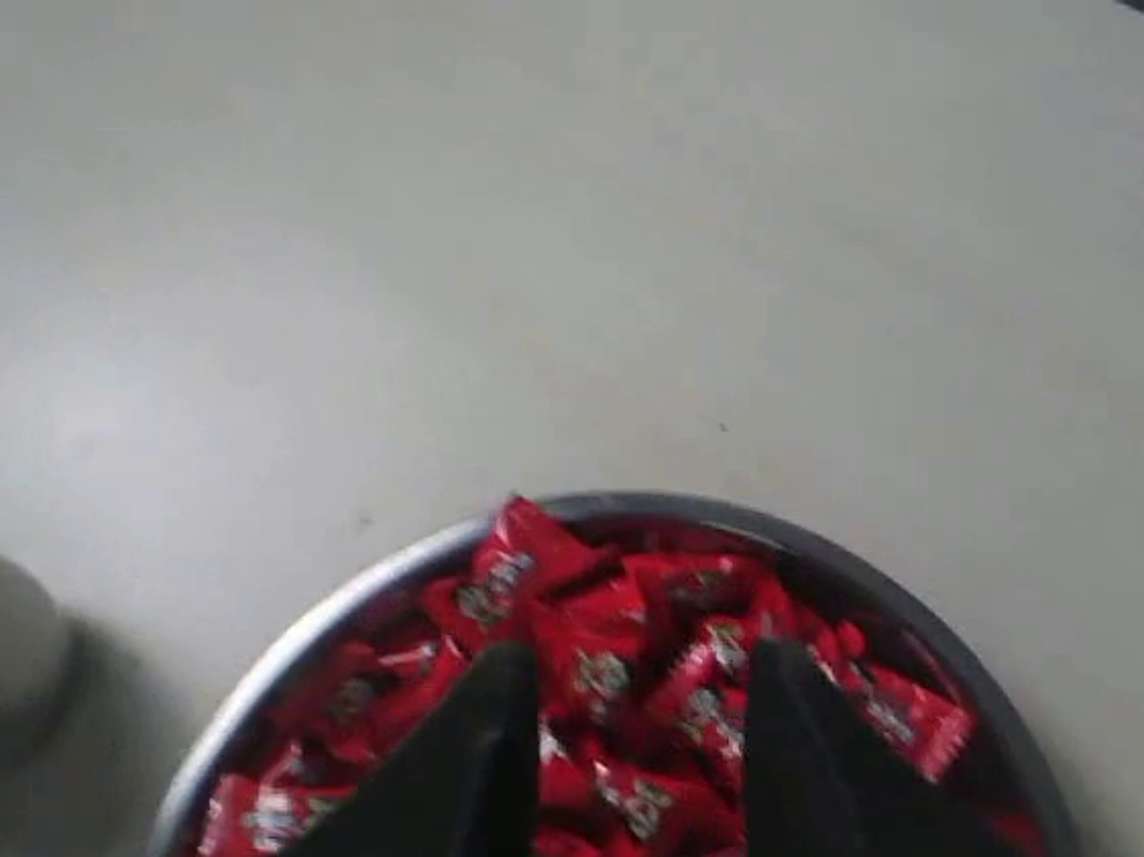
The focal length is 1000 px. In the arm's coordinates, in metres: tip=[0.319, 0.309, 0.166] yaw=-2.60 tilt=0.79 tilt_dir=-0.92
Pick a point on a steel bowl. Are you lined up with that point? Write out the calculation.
Steel bowl: at (817, 568)
Going straight down, the gripper lands at: (692, 816)
Error right in the image ~ 0.035 m
Error up in the image ~ 0.063 m
Image right, in the arm's axes = (cos(yaw), sin(yaw)) = (cos(-2.60), sin(-2.60)) = (-0.857, -0.516)
Image up, in the arm's axes = (-sin(yaw), cos(yaw)) = (0.516, -0.857)
Move = error right * image right + error up * image up = 0.035 * (-0.857, -0.516) + 0.063 * (0.516, -0.857) = (0.003, -0.072) m
New position = tip + move = (0.319, 0.309) + (0.003, -0.072) = (0.322, 0.237) m
Length of the move = sqrt(0.003**2 + (-0.072)**2) = 0.072 m
Lined up (within 0.02 m)? 0.072 >= 0.02, so no
